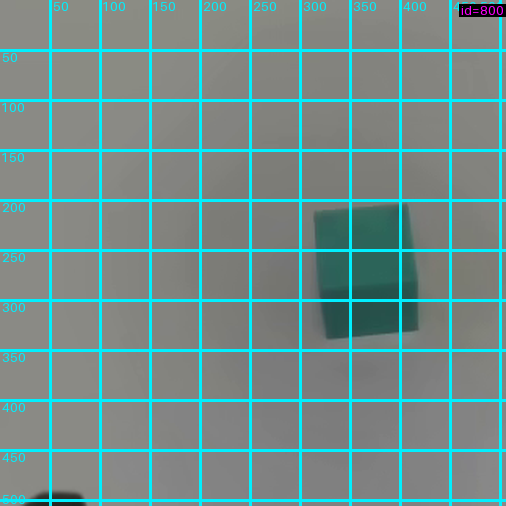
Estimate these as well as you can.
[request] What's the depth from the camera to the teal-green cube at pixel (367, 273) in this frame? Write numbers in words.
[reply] Fifteen inches
